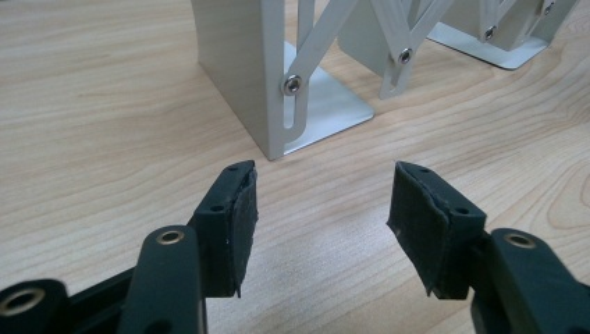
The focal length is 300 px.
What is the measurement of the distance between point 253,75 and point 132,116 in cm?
10.3

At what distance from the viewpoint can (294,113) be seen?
173mm

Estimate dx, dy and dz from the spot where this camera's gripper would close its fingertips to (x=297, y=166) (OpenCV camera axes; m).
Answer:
(-0.009, -0.008, 0.066)

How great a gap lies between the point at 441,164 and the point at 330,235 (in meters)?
0.087

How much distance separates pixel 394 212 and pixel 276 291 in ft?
0.209

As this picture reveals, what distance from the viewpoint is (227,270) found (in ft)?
0.246

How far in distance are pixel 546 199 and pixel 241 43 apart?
188 millimetres

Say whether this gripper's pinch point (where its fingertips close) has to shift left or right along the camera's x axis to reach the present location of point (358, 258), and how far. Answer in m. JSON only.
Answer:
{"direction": "right", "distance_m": 0.020}

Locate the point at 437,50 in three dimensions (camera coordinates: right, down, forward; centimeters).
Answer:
(13.4, -11.0, 28.3)

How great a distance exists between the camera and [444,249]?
0.235ft

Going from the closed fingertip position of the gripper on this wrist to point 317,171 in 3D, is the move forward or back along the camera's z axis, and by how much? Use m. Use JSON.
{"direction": "forward", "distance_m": 0.063}

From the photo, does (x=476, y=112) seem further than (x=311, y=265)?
Yes

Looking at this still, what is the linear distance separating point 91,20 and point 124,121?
0.187m

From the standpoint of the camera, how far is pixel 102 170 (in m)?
0.173

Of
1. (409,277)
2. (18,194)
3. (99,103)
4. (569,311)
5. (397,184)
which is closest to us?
(569,311)

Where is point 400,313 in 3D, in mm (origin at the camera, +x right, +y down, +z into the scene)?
(44, 61, 125)

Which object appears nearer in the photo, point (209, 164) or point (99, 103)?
point (209, 164)

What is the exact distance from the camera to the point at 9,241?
0.142 metres

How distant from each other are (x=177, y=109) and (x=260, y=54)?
0.100m

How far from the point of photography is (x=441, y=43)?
0.959 ft

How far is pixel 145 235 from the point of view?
0.146m

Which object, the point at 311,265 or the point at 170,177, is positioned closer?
the point at 311,265

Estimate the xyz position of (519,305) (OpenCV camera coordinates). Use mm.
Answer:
(37, 23, 50)

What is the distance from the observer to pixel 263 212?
0.515 ft

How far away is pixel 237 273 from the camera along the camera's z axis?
78 mm

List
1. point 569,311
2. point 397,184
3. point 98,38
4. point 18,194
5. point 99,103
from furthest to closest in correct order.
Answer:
point 98,38 → point 99,103 → point 18,194 → point 397,184 → point 569,311

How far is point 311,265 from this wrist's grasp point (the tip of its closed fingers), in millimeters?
45
